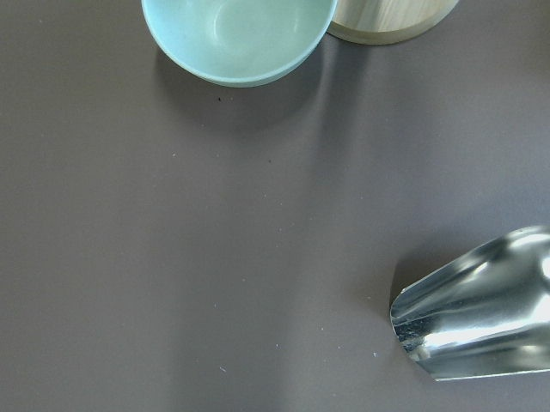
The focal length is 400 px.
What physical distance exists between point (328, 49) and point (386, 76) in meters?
0.05

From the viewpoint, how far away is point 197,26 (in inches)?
12.29

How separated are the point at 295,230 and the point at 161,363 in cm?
15.0

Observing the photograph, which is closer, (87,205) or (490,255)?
(490,255)

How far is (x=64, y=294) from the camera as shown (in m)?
0.32

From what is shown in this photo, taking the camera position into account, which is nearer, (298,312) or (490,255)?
(490,255)

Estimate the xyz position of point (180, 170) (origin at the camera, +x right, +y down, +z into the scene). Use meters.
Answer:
(-0.078, -0.028, 0.323)

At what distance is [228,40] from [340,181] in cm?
14.4

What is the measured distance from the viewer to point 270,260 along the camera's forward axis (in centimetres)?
31.5

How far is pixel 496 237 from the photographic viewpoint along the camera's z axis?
0.999 feet

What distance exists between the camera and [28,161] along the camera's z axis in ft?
1.09

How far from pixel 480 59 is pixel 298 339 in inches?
10.31

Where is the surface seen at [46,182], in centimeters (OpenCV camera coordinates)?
(-19.0, -1.9, 33.0)

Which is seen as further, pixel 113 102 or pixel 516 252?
pixel 113 102

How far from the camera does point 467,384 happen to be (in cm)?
30.0

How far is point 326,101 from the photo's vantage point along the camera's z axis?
31.7 centimetres

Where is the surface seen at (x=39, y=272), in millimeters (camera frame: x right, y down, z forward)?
(-194, 56, 327)

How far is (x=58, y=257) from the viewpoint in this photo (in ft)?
1.07

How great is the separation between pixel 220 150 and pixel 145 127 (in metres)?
0.07

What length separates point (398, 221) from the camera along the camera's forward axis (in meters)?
0.31

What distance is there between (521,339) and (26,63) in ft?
1.45

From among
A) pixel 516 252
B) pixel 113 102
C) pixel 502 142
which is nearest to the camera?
pixel 516 252

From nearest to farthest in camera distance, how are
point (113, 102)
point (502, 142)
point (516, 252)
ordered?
point (516, 252), point (502, 142), point (113, 102)
